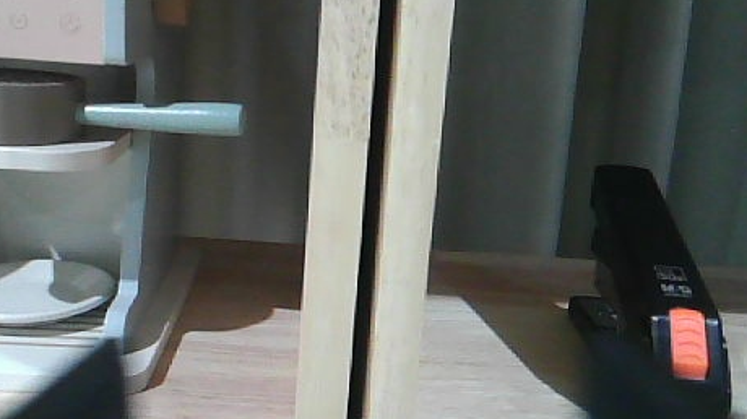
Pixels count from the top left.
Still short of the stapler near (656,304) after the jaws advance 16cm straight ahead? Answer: yes
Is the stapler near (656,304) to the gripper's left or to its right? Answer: right
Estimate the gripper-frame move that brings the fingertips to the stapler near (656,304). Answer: right 14.1cm / down 11.8cm / forward 22.9cm
